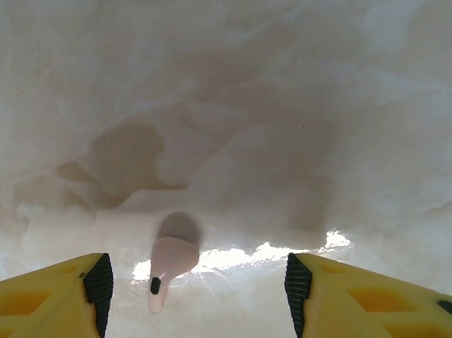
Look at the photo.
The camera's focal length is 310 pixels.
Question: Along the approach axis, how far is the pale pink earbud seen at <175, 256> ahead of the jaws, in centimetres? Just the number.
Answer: 1.0

